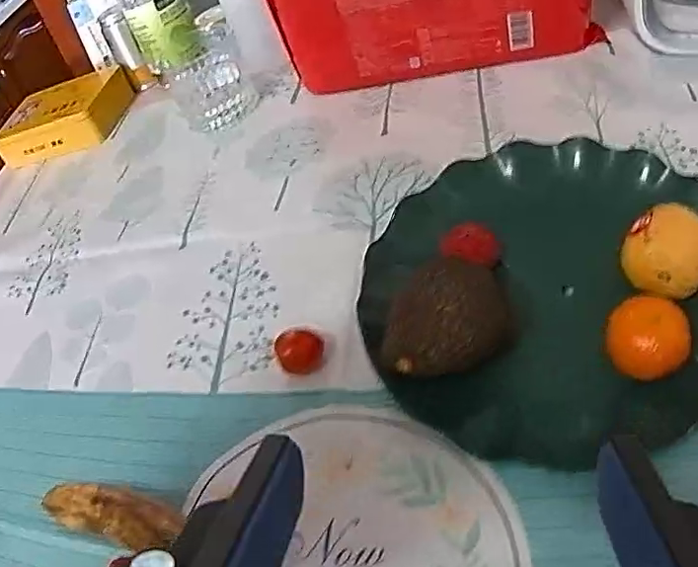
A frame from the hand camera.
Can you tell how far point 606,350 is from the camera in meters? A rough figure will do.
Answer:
I'd say 0.30 m.
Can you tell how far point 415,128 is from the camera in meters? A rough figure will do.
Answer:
I'd say 0.49 m.
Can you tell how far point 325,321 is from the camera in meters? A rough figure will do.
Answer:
I'd say 0.39 m.
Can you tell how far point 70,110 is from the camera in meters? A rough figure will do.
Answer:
I'd say 0.64 m.
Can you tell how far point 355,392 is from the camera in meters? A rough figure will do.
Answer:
I'd say 0.35 m.
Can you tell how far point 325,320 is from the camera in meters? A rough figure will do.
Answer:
I'd say 0.39 m.
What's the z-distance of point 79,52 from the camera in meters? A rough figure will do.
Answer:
Approximately 0.75 m.
